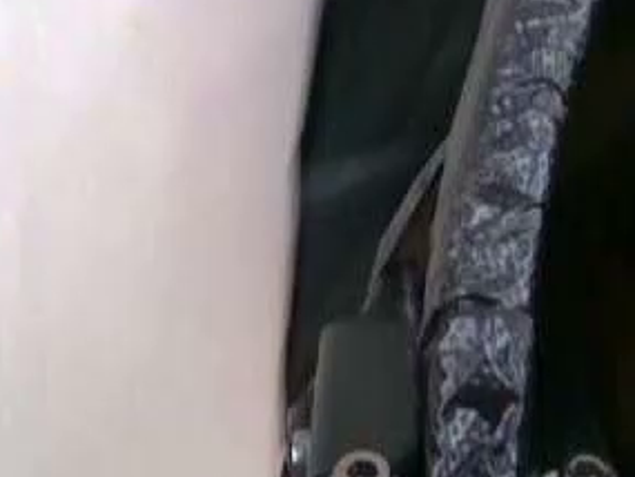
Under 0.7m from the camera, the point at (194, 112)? yes
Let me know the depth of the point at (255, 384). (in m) 0.419m
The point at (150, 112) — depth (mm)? 360mm
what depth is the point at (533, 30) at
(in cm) 11.2cm
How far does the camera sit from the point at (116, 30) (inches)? 13.6in
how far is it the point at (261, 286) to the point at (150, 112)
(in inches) 3.6in
